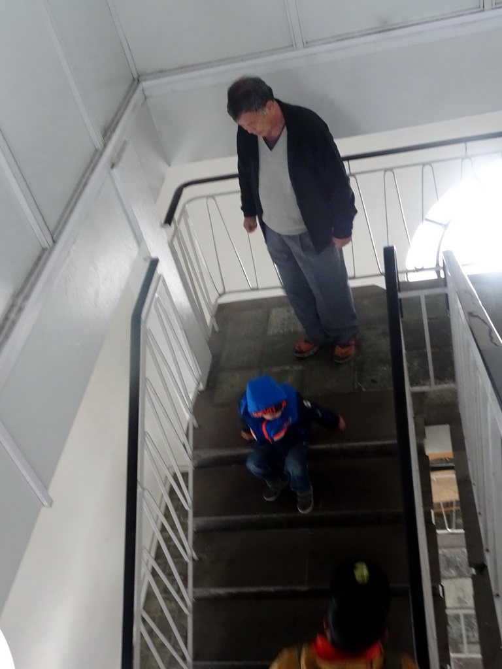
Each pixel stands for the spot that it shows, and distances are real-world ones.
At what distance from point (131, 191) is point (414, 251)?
10.2 ft

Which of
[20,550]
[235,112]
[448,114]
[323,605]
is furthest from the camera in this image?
[448,114]

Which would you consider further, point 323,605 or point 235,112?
point 323,605

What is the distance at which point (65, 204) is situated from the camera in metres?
2.25

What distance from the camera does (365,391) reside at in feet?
9.95

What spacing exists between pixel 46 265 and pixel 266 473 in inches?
55.8

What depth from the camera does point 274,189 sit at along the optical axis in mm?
2514

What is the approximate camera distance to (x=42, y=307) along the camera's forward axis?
196cm

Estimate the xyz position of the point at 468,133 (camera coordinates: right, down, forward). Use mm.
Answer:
(1696, -1569, 4391)

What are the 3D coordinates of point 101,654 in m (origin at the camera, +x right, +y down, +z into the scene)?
(-0.95, 2.03, 3.57)

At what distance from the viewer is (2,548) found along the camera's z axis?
1.67m

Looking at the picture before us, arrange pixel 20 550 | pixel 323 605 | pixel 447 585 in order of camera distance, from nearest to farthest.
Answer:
pixel 20 550 < pixel 323 605 < pixel 447 585

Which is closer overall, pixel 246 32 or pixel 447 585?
pixel 246 32

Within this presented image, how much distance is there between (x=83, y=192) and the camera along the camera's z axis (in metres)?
2.35

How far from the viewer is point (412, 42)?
3021 mm

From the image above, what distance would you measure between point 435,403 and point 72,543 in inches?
87.1

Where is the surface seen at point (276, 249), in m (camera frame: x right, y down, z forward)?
(0.13, -0.43, 2.84)

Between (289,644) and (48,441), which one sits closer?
(48,441)

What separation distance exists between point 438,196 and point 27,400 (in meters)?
4.19

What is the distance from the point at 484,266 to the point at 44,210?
13.2 ft

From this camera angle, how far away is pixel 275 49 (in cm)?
307

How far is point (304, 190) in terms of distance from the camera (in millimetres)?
2428

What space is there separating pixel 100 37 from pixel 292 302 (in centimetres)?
165
